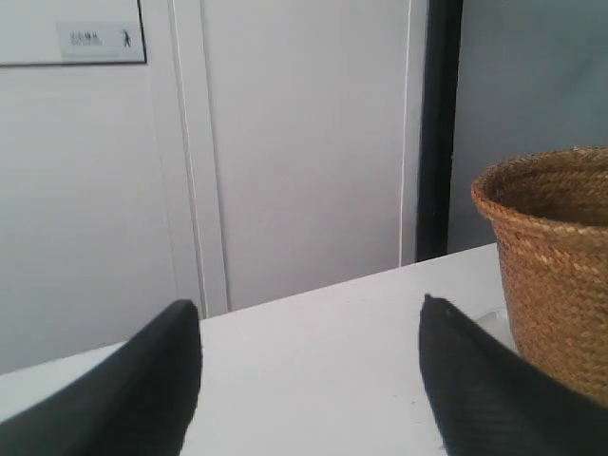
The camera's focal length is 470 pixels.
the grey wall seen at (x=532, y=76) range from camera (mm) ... 977
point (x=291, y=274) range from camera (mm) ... 1086
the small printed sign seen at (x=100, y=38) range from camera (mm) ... 831
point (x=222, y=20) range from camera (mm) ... 904
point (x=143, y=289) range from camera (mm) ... 972
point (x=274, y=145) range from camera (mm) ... 1002
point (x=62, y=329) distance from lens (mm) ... 923
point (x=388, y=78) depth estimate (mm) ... 1049
